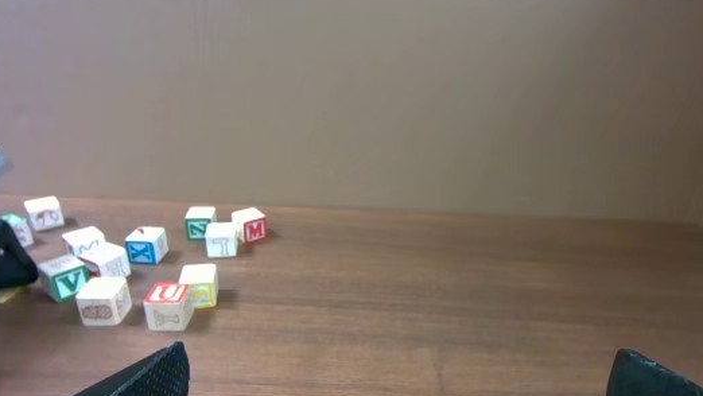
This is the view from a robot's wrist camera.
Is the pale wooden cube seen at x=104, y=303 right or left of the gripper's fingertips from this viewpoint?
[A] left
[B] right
[A] left
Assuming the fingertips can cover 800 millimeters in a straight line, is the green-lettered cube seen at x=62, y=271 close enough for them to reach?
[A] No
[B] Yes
[B] Yes
